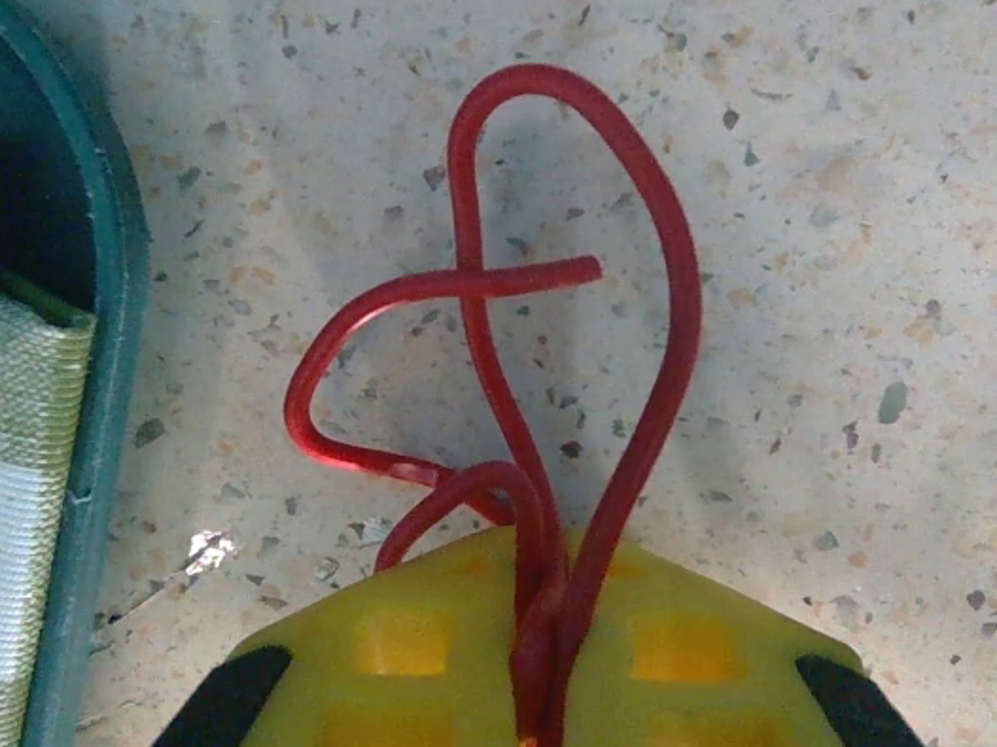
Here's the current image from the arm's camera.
[request] Assuming x increases rightward, does the green checked cloth at column 27, row 343 have a smaller x-coordinate than the image's centre pixel?
[reply] yes
[request] Would the NumPy slice img[:, img.shape[1] // 2:] include the part of the teal tray at column 52, row 191?
[reply] no
[request] If only the left half of the picture were blacked out, would the green checked cloth at column 27, row 343 be mostly blacked out too?
[reply] yes
